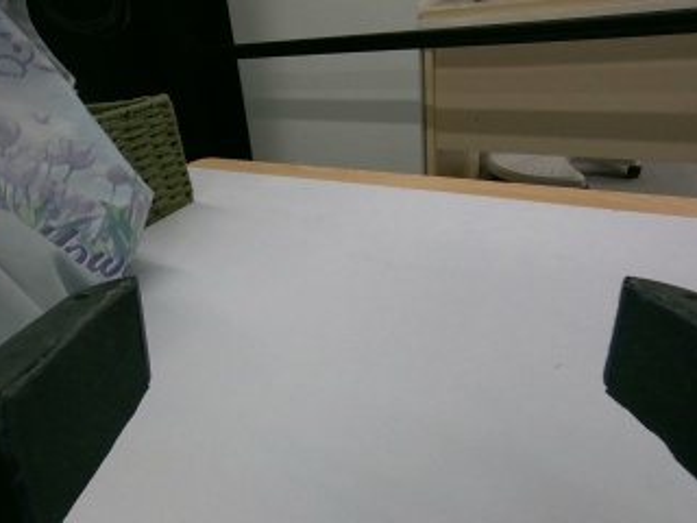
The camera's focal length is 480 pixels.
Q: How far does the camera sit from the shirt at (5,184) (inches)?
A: Approximately 12.1 in.
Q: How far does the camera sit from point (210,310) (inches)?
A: Approximately 13.4 in.
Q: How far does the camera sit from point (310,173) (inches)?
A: Approximately 25.3 in.
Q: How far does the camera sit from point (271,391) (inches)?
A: Approximately 10.3 in.
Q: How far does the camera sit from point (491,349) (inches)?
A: Approximately 10.8 in.
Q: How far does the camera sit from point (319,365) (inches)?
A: Approximately 10.9 in.
